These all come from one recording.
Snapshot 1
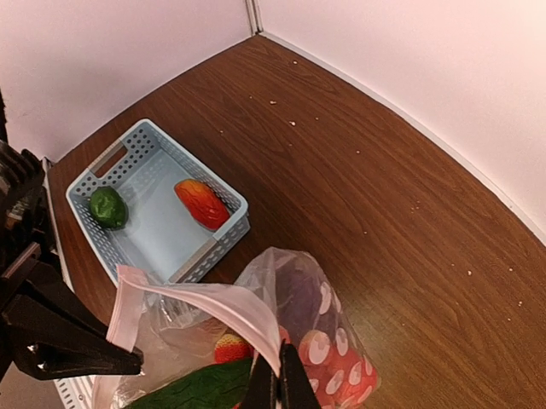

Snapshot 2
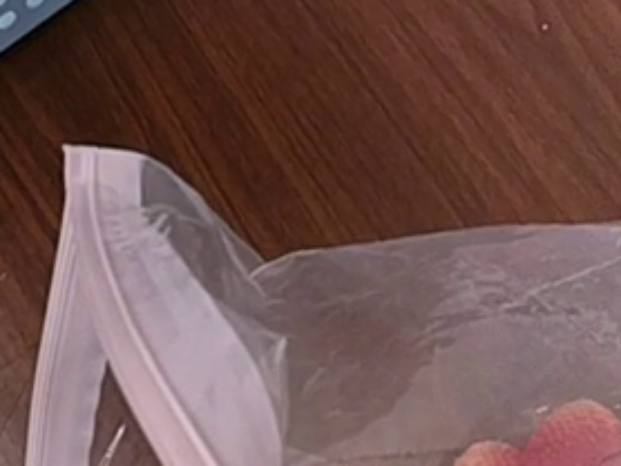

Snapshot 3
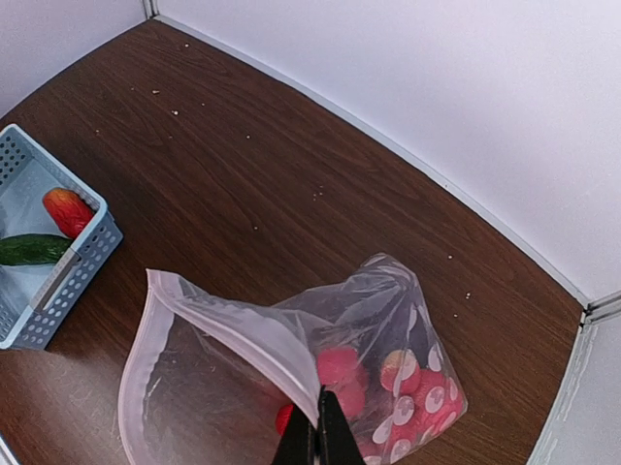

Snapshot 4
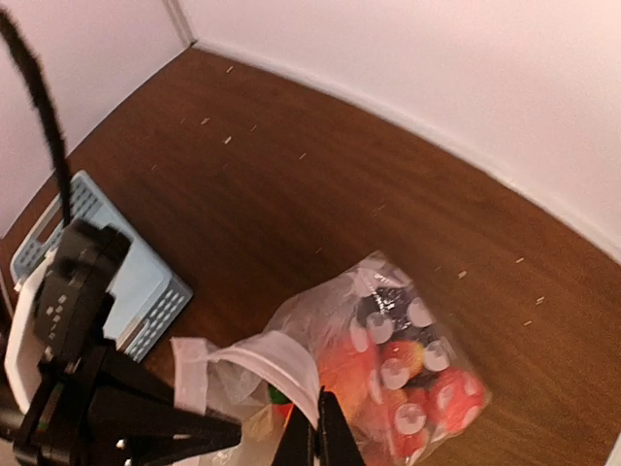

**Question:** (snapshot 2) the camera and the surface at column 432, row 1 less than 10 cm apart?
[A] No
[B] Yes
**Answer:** A

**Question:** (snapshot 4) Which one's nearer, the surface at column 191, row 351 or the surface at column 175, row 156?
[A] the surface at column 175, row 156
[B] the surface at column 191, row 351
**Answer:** B

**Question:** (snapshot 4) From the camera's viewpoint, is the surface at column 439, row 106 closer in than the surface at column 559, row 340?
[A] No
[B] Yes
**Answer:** A

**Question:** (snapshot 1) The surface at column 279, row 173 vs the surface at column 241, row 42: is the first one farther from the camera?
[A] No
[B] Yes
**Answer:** A

